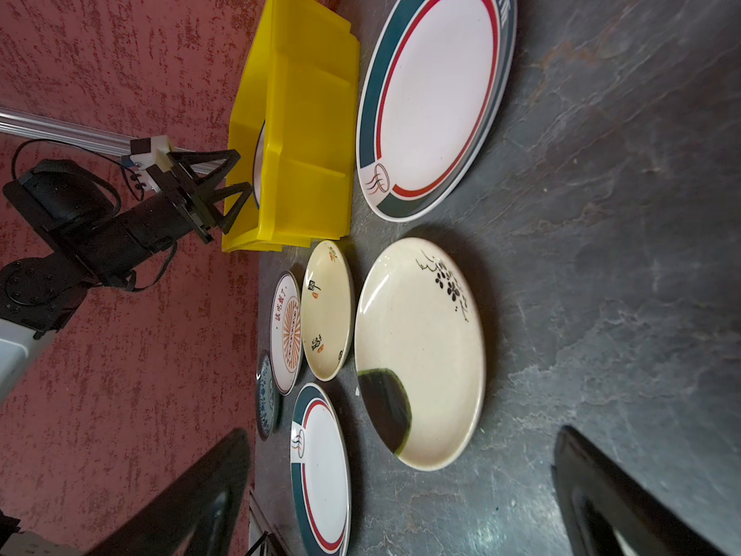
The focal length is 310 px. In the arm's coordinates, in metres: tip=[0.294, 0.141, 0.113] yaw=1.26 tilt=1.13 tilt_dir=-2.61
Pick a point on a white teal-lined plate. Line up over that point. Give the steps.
White teal-lined plate: pixel (320, 470)
Where the gripper would land: (572, 404)
Gap right in the image ≈ -0.314 m
Gap up in the image ≈ -0.124 m
Image right, in the arm's axes = (cos(yaw), sin(yaw)) = (cos(1.26), sin(1.26)) = (0.306, 0.952)
Image up, in the arm's axes = (-sin(yaw), cos(yaw)) = (-0.952, 0.306)
Move = gap right × image right + gap up × image up = -0.314 × (0.306, 0.952) + (-0.124) × (-0.952, 0.306) = (0.022, -0.337) m
Goal = tip + move = (0.294, 0.141) + (0.022, -0.337) = (0.316, -0.196) m
Length of the move = √(0.022² + (-0.337)²) = 0.338 m
Lined up to begin with (within 0.02 m)? 0.338 ≥ 0.02, so no
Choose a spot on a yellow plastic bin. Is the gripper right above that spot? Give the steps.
Yellow plastic bin: pixel (298, 85)
Where the gripper would land: (572, 404)
Gap right in the image ≈ -0.198 m
Gap up in the image ≈ 0.257 m
Image right, in the arm's axes = (cos(yaw), sin(yaw)) = (cos(1.26), sin(1.26)) = (0.306, 0.952)
Image up, in the arm's axes = (-sin(yaw), cos(yaw)) = (-0.952, 0.306)
Move = gap right × image right + gap up × image up = -0.198 × (0.306, 0.952) + 0.257 × (-0.952, 0.306) = (-0.305, -0.110) m
Goal = tip + move = (0.294, 0.141) + (-0.305, -0.110) = (-0.011, 0.031) m
Length of the move = √((-0.305)² + (-0.110)²) = 0.324 m
Lined up (within 0.02 m)? 0.324 ≥ 0.02, so no
